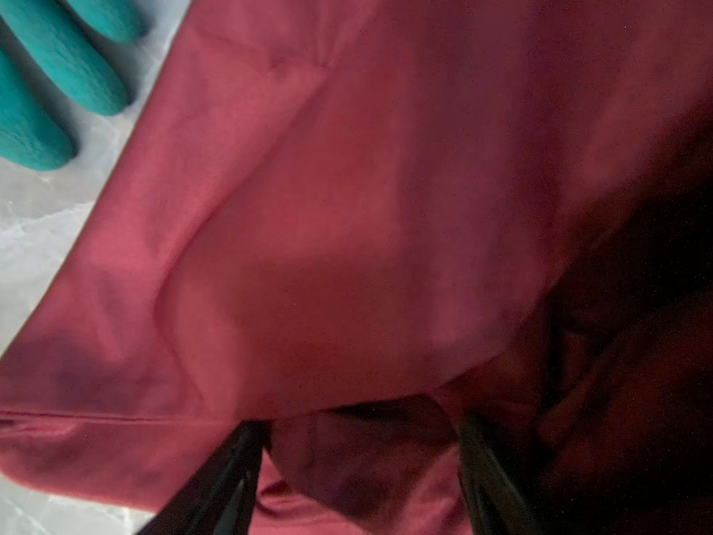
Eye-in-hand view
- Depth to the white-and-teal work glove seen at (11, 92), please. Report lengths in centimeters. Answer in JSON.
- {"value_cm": 9.7}
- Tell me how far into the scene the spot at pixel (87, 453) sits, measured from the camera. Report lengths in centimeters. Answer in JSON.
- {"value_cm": 10.9}
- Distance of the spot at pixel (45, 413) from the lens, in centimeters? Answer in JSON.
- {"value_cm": 10.3}
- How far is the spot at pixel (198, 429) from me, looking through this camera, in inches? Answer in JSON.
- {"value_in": 4.1}
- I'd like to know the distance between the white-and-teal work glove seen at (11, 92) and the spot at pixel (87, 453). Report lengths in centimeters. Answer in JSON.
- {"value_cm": 11.7}
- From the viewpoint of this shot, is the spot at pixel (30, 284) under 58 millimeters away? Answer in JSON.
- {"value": false}
